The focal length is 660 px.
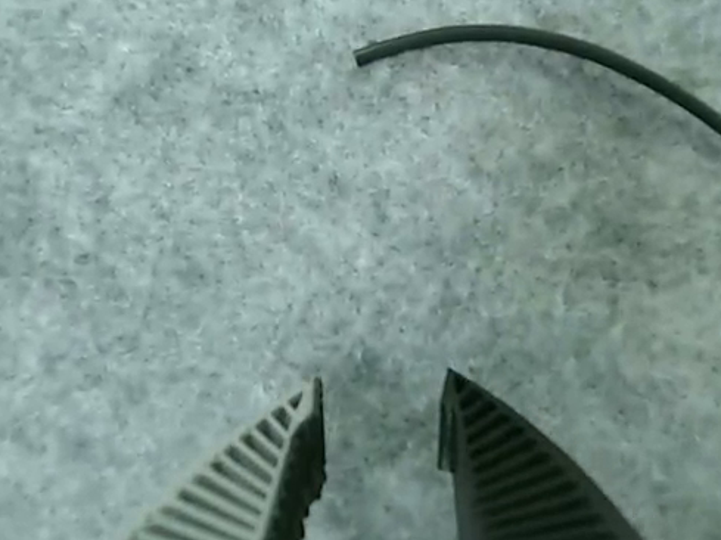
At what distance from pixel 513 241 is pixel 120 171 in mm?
85

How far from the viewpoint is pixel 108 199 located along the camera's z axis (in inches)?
5.59

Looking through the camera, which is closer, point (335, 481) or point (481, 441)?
point (481, 441)

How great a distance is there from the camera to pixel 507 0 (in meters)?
0.15

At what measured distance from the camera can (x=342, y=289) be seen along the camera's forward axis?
0.14 meters

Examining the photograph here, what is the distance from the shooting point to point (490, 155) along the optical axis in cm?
14.6

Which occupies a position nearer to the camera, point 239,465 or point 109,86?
point 239,465

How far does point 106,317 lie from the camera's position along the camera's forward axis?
0.460ft

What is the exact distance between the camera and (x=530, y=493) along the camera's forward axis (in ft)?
0.30

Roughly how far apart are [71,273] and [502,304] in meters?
0.09

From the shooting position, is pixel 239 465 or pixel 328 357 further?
pixel 328 357

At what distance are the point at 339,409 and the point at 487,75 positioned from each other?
8.0 cm

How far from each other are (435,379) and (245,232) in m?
0.05

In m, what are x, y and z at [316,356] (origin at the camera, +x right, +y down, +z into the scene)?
(-0.009, 0.018, 0.141)

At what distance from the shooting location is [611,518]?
85 mm

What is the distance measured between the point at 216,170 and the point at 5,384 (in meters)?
0.06

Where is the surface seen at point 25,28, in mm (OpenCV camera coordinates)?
(-69, -50, 144)

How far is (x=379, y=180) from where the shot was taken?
14.5 centimetres

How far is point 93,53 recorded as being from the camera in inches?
5.66

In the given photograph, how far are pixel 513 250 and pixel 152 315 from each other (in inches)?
3.07

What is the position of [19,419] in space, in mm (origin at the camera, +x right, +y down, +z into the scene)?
(-69, 30, 138)
